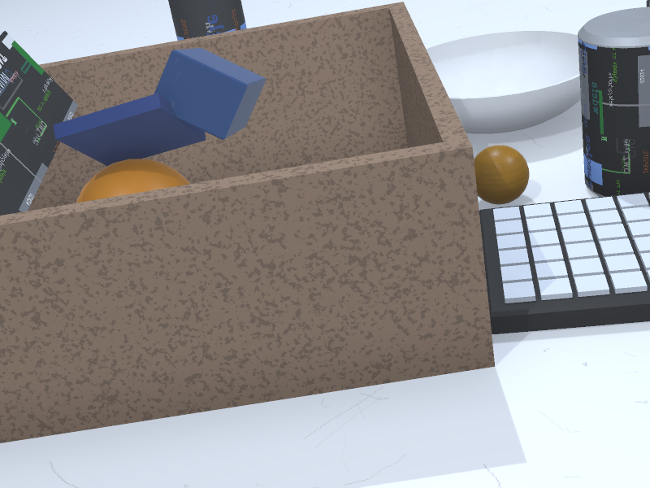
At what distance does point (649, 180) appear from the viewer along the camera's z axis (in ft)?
1.98

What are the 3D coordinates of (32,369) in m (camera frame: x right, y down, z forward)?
(-0.146, 0.063, 0.480)

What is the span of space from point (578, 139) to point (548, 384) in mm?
312

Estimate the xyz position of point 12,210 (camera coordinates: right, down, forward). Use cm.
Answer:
(-17.2, -1.9, 52.9)

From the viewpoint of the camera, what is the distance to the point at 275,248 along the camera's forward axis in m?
0.45

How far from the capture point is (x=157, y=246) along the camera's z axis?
0.45m

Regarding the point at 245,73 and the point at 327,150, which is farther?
the point at 327,150

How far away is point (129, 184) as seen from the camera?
1.902ft

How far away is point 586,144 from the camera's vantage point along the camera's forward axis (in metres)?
0.63

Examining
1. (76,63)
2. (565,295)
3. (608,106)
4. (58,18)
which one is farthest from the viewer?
(58,18)

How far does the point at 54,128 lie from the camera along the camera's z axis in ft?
1.84

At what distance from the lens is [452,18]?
3.625 ft

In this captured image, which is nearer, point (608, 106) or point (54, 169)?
point (608, 106)

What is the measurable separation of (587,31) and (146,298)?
0.32 meters

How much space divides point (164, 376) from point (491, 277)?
189 millimetres

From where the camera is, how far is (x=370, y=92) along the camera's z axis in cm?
72.1

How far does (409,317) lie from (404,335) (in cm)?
1.1
